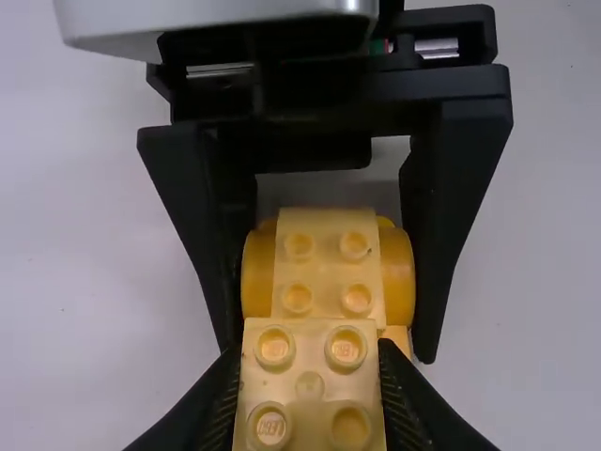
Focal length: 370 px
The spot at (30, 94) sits 206 millimeters from the camera.
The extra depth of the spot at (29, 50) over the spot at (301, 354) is 144 millimeters.
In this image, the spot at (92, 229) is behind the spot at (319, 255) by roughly 56 millimeters.
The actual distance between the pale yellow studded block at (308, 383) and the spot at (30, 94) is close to 231 millimeters.
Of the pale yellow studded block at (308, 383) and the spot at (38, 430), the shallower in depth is the pale yellow studded block at (308, 383).
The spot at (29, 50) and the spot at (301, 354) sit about 264 millimeters from each other.
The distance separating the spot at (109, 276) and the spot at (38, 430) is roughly 56 millimeters.
